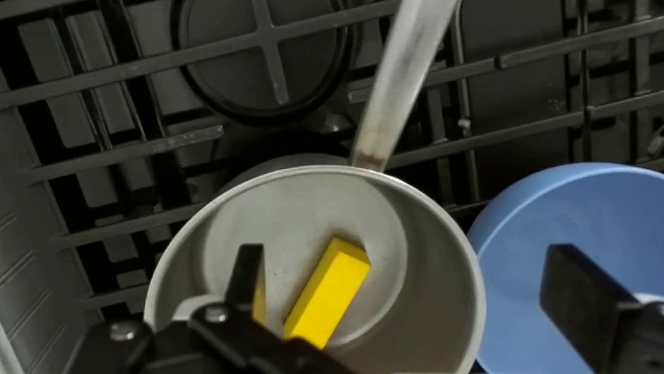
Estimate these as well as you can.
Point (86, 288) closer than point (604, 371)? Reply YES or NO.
NO.

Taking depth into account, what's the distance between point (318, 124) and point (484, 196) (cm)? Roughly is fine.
14 cm.

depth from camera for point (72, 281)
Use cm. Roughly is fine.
36 cm.

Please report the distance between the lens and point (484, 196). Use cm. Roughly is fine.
39 cm.

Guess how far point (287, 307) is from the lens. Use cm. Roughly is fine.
38 cm.

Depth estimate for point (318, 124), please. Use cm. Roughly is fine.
38 cm.

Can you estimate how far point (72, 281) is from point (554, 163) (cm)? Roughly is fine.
36 cm.

